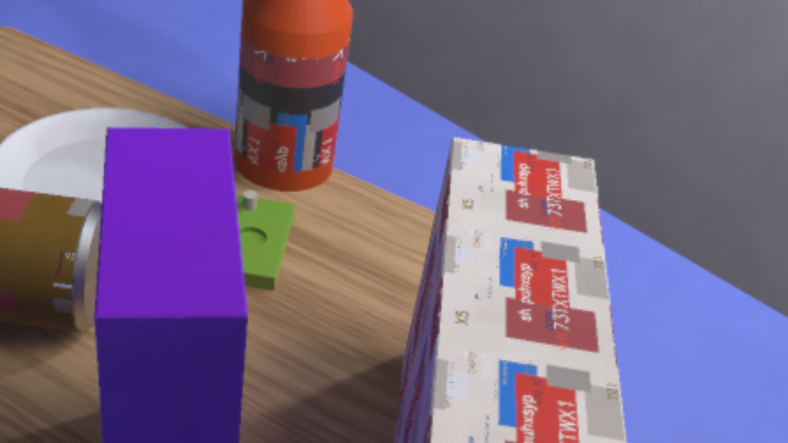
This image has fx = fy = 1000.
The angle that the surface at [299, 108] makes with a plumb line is 0°.
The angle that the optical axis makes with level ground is 36°.
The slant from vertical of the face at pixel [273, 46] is 0°.
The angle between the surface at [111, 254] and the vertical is 90°.
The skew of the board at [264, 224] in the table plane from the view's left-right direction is 85°.
